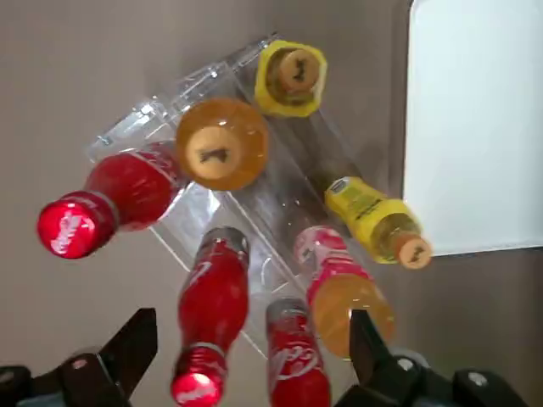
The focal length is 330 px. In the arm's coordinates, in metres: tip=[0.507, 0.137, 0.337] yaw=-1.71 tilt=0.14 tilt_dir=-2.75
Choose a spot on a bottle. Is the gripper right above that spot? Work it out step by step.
Bottle: pixel (131, 186)
Going straight down, the gripper lands at: (255, 187)
Gap right in the picture ≈ -0.067 m
Gap up in the picture ≈ 0.055 m
Picture right, in the arm's axes = (cos(yaw), sin(yaw)) = (cos(-1.71), sin(-1.71)) = (-0.139, -0.990)
Picture up, in the arm's axes = (-sin(yaw), cos(yaw)) = (0.990, -0.139)
Move = gap right × picture right + gap up × picture up = -0.067 × (-0.139, -0.990) + 0.055 × (0.990, -0.139) = (0.064, 0.059) m
Target = tip + move = (0.507, 0.137) + (0.064, 0.059) = (0.571, 0.196) m
Length of the move = √(0.064² + 0.059²) = 0.087 m
Lined up (within 0.02 m)? 0.087 ≥ 0.02, so no
